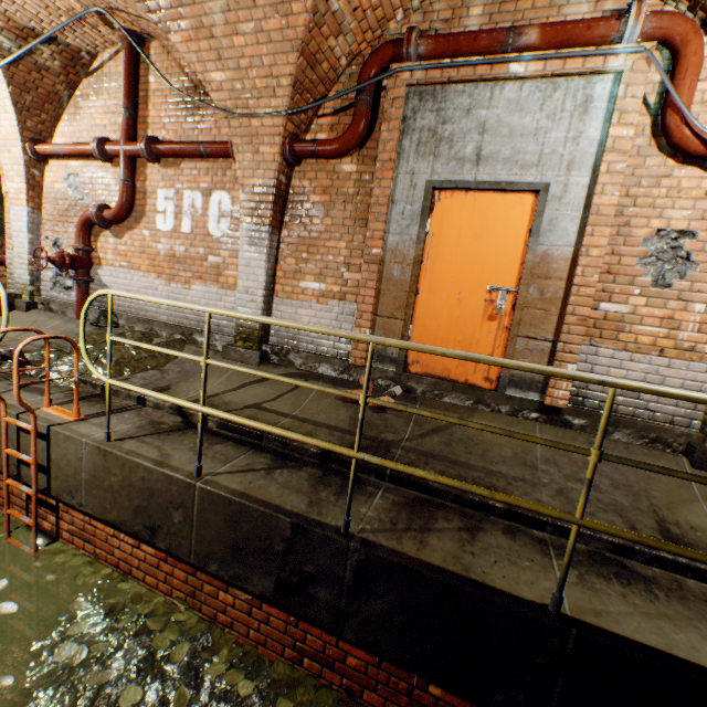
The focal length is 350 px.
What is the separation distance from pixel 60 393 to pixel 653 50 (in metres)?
6.78

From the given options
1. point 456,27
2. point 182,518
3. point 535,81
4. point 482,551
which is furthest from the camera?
point 456,27

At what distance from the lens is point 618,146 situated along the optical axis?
3.27m

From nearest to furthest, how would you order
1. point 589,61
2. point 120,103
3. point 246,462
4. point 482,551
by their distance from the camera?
point 482,551
point 246,462
point 589,61
point 120,103

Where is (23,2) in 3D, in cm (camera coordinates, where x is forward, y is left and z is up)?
(459, 428, 455)

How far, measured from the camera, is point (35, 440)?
3.14 meters

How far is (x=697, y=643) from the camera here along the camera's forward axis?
1863 millimetres

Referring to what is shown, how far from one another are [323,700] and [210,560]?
4.02 ft

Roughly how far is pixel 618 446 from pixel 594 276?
1.68 m

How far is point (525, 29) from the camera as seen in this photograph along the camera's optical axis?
11.2 ft

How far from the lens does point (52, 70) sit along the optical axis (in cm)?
548

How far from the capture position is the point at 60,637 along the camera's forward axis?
3662mm

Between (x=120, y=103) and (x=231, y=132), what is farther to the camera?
(x=120, y=103)

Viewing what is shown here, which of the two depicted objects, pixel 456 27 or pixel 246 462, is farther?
pixel 456 27

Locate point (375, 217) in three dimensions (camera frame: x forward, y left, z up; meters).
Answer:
(4.13, -0.25, 1.60)

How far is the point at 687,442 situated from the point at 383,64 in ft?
16.4

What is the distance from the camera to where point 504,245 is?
149 inches

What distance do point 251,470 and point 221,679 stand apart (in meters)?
1.72

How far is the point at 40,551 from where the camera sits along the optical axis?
3311 millimetres

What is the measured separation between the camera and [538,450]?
3.49 m

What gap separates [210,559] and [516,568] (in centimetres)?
219

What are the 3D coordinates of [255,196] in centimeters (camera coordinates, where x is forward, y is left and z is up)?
(457, 127, 204)

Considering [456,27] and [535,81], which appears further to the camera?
[456,27]
